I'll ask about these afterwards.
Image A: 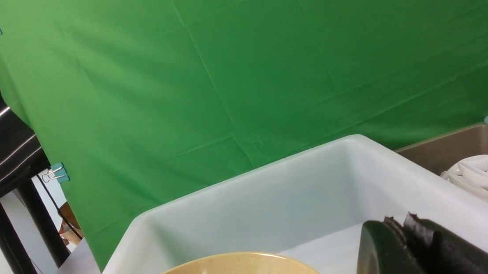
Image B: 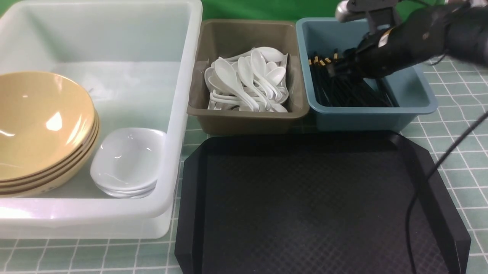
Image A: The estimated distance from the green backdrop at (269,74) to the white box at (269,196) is 20.7 cm.
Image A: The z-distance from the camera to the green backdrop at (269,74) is 67.9 cm.
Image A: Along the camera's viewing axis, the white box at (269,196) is 66.0 cm out.
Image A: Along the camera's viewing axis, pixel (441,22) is 68.3 cm out.
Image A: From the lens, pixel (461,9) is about 68.1 cm away.
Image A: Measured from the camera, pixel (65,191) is 70.2 cm away.
